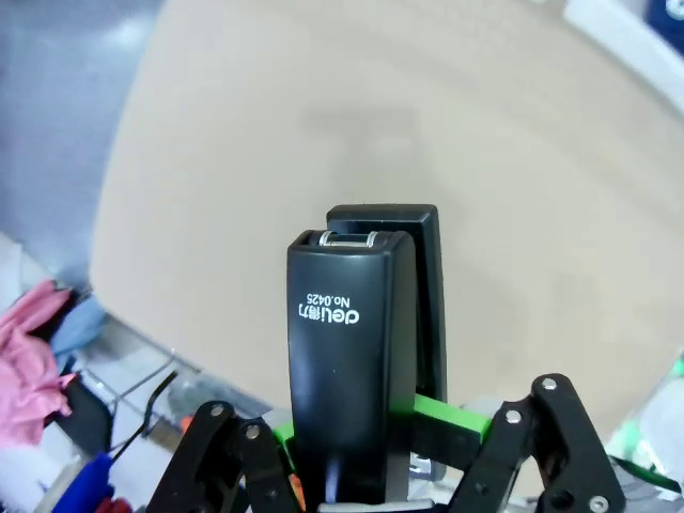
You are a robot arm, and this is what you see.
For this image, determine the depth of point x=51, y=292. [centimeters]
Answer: 129.1 centimeters
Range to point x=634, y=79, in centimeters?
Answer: 22.6 centimeters
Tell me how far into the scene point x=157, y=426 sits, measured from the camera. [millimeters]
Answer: 1550 millimeters
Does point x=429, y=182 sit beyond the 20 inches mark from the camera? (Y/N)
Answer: N
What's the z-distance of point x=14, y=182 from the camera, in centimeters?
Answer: 142.4 centimeters
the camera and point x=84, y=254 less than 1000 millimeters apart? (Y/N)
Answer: N
